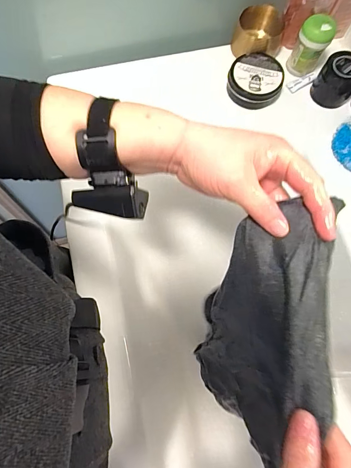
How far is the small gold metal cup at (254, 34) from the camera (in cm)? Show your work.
Edges: (266, 3), (266, 54)
Real span ≈ 8.0 cm
Span in the image = 54 − 3 = 51 px
Focal length ≈ 330 px
Distance from the camera = focal length × real span ÷ span in the image = 330 × 8.0 ÷ 51 = 51.8 cm
